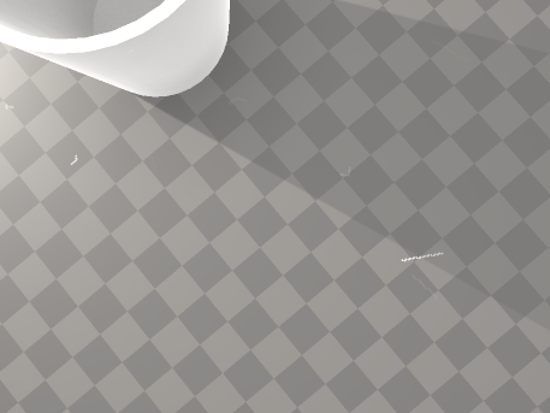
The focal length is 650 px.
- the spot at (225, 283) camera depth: 217 millimeters
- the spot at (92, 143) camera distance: 221 millimeters
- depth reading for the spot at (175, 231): 218 millimeters
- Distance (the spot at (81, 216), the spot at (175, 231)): 33 millimeters
